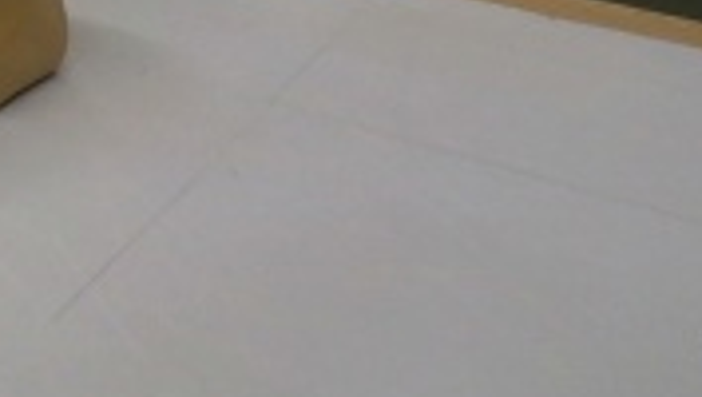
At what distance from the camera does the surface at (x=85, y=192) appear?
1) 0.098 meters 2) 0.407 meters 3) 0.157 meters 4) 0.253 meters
4) 0.253 meters
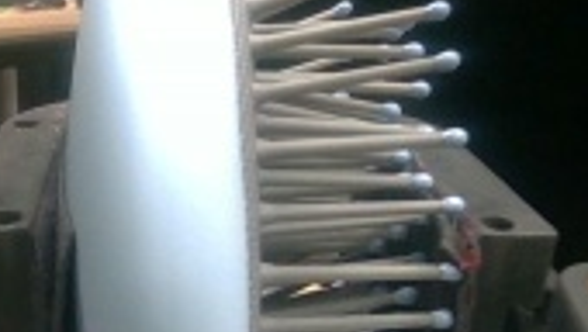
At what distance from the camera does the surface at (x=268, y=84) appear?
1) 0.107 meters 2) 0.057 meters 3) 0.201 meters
1) 0.107 meters
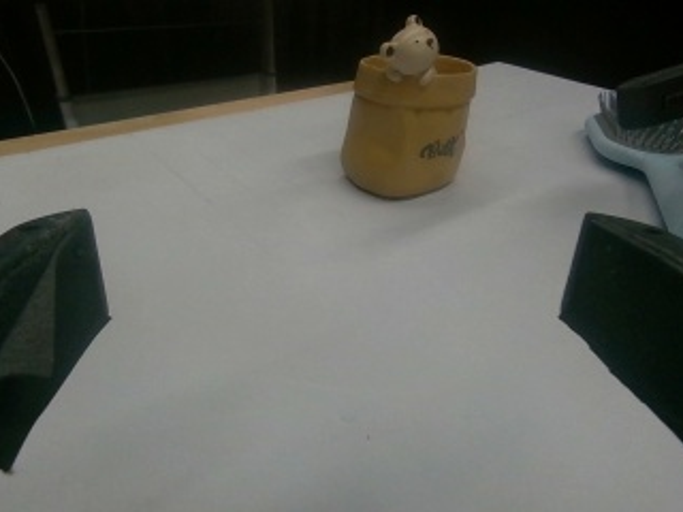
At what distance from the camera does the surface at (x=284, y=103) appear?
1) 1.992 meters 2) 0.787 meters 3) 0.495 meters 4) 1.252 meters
3) 0.495 meters
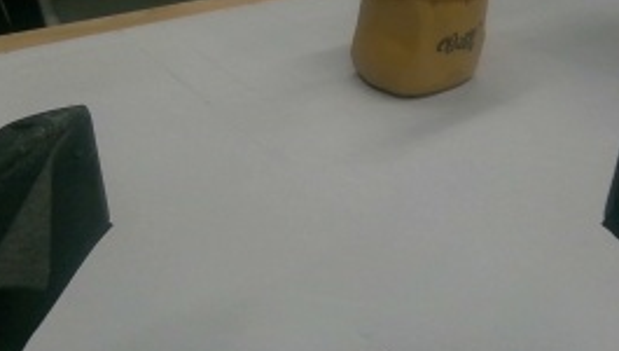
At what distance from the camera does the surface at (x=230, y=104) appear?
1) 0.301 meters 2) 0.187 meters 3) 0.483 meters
1) 0.301 meters
